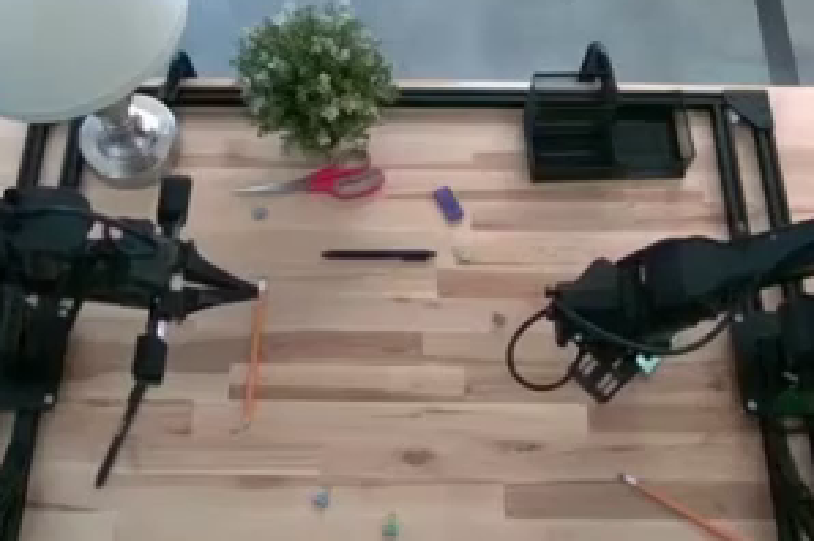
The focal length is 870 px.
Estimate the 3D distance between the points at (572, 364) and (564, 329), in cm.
10.8
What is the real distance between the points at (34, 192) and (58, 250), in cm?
5.2
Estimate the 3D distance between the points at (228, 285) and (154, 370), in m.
0.106
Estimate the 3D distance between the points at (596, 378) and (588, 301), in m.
0.135
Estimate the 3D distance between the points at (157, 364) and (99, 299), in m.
0.082
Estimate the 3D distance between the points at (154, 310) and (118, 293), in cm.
4.1
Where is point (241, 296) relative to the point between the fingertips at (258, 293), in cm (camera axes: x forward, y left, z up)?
-1.3, 1.3, -0.2
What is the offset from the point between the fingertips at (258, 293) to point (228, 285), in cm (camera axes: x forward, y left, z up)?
-1.1, 2.6, 0.8
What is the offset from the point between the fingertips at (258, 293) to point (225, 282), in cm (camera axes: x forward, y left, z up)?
-1.7, 2.8, 1.1
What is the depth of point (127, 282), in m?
0.719
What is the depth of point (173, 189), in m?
0.790
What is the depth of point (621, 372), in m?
0.922
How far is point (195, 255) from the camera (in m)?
0.785
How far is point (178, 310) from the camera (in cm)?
77.5
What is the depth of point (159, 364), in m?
0.749
